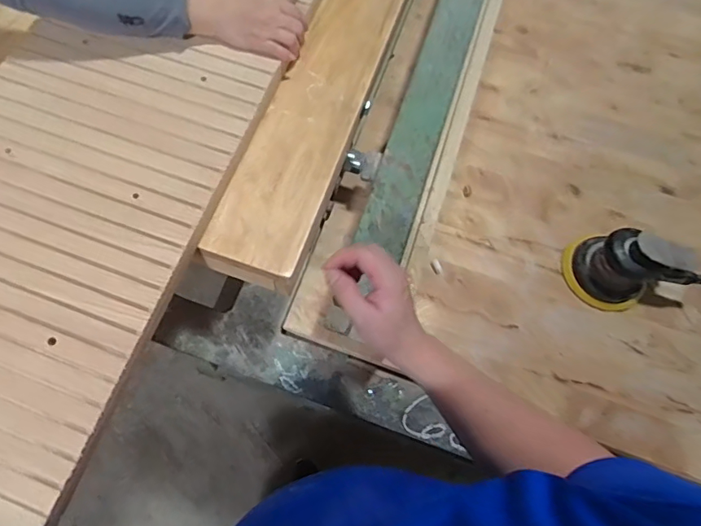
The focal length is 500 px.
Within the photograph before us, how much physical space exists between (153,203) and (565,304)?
0.573 m

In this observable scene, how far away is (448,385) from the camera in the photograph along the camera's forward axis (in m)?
0.467

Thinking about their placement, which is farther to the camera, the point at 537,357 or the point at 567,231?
the point at 567,231

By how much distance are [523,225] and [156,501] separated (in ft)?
3.695

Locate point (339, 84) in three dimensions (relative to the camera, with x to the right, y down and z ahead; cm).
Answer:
(-1.7, -23.0, 65.7)

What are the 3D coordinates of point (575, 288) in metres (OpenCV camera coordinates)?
(0.317, 0.038, 0.759)

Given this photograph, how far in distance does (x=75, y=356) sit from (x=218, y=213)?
21.7 cm

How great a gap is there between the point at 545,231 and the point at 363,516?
0.600 m

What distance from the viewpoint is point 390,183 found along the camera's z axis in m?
0.642

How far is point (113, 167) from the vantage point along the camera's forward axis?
53.5 cm

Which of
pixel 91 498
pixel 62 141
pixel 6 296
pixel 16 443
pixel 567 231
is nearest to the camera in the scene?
pixel 16 443

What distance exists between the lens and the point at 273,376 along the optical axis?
2.211 ft

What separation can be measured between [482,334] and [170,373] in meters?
0.965

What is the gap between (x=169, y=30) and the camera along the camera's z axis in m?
0.583

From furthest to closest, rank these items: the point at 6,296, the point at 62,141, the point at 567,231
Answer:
the point at 567,231 → the point at 62,141 → the point at 6,296

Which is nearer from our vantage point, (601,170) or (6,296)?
(6,296)

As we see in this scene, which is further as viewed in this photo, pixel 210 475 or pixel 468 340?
pixel 210 475

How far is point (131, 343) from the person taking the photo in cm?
46.3

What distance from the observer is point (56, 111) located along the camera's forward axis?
0.554 m

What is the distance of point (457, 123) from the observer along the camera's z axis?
2.291 feet

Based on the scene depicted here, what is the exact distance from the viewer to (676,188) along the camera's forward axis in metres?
0.864

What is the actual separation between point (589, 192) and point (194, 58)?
2.042 feet

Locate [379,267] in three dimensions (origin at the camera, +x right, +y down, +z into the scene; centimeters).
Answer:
(2.4, 0.5, 46.4)
